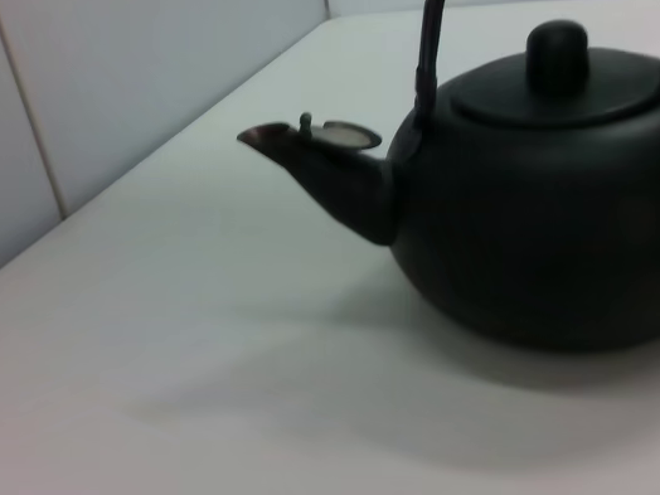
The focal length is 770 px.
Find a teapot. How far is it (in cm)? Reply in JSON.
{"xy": [538, 232], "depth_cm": 24.8}
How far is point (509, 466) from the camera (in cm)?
24.1
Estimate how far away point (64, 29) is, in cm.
46.5
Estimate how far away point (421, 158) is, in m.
0.276
